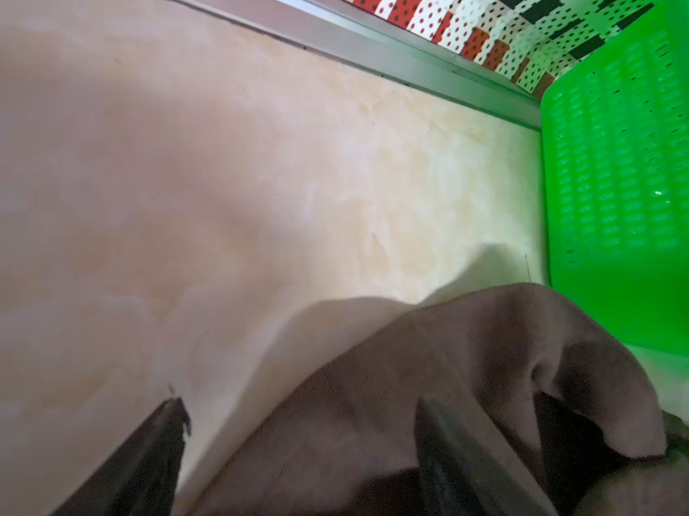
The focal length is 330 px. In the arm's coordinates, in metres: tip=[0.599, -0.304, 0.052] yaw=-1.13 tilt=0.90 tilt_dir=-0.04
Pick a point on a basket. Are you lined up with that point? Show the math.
Basket: pixel (638, 168)
Spot straight below the gripper: (255, 399)
Error right in the image ~ 0.213 m
Error up in the image ~ 0.110 m
Image right, in the arm's axes = (cos(yaw), sin(yaw)) = (cos(-1.13), sin(-1.13)) = (0.427, -0.904)
Image up, in the arm's axes = (-sin(yaw), cos(yaw)) = (0.904, 0.427)
Move = error right * image right + error up * image up = 0.213 * (0.427, -0.904) + 0.110 * (0.904, 0.427) = (0.190, -0.146) m
Goal = tip + move = (0.599, -0.304) + (0.190, -0.146) = (0.789, -0.450) m
Distance to move = sqrt(0.190**2 + (-0.146)**2) = 0.240 m
Lined up (within 0.02 m)? 0.240 >= 0.02, so no
